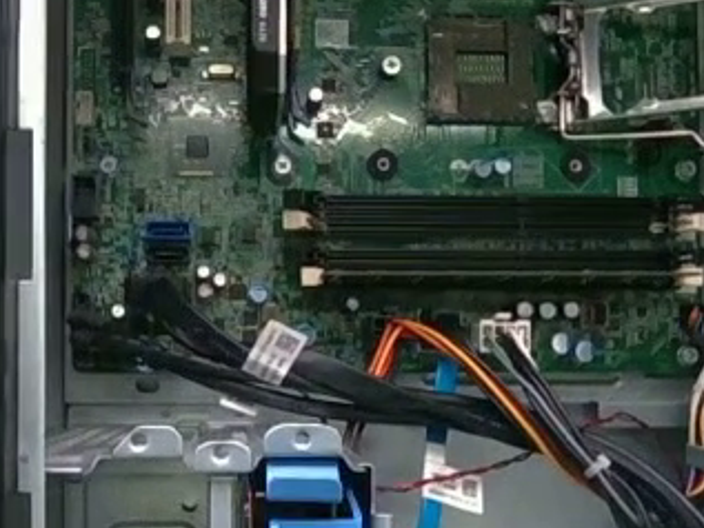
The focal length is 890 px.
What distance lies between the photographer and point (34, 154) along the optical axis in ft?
0.602

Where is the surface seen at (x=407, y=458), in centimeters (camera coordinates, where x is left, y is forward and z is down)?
(-2.2, 35.3, 7.8)

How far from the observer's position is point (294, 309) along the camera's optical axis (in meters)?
0.338

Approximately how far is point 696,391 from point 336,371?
0.504 feet

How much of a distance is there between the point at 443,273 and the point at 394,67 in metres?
0.084

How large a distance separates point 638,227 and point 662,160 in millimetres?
32

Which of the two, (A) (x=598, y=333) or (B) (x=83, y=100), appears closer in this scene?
(B) (x=83, y=100)

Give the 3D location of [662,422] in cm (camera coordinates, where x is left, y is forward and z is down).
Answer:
(-12.2, 36.0, 6.3)

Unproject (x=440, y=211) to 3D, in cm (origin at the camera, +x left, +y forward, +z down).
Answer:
(-3.3, 34.4, -1.9)

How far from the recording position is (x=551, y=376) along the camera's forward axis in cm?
35.5

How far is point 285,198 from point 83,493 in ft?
0.459

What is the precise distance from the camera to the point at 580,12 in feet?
1.190

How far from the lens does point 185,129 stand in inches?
13.41

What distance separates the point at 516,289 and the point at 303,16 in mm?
134

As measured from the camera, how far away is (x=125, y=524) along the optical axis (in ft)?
1.094

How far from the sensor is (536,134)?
36.1 centimetres

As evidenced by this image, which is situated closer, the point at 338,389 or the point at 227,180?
the point at 338,389

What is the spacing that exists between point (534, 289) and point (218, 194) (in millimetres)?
125

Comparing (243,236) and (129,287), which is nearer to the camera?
(129,287)

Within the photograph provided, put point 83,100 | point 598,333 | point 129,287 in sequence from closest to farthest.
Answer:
1. point 129,287
2. point 83,100
3. point 598,333

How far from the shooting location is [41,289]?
0.595 ft

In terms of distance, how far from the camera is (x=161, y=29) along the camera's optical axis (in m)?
0.340

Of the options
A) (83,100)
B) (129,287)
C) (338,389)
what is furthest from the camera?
(83,100)
